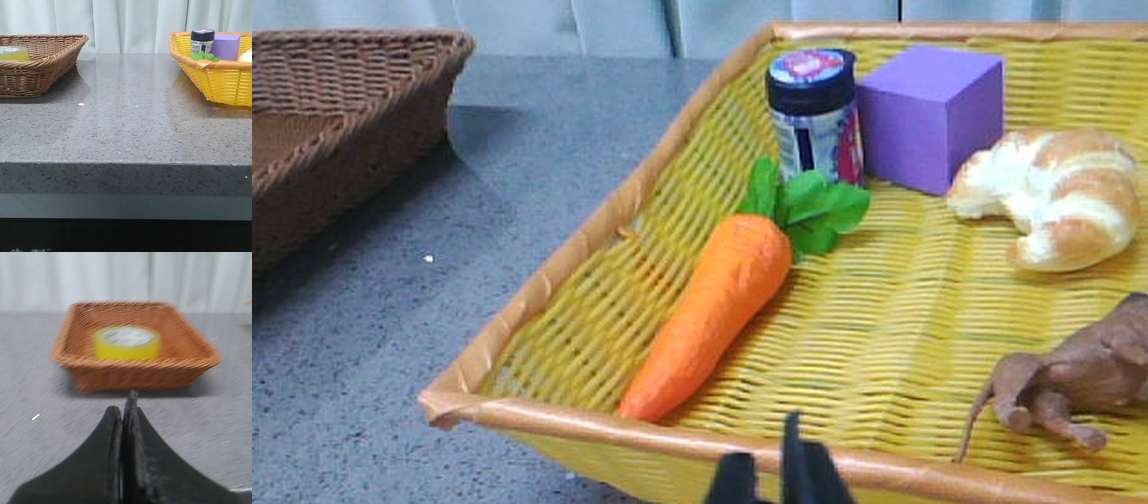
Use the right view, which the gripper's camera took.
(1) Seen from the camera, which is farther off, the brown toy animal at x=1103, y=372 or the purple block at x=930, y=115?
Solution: The purple block.
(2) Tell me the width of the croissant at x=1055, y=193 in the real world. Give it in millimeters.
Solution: 96 mm.
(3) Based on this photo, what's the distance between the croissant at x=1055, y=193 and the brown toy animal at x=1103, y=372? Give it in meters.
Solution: 0.123 m.
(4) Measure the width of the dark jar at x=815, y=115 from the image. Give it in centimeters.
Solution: 4.4 cm.
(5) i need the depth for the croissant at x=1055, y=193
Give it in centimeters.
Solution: 43.5 cm.
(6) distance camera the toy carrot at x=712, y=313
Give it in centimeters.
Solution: 38.3 cm.
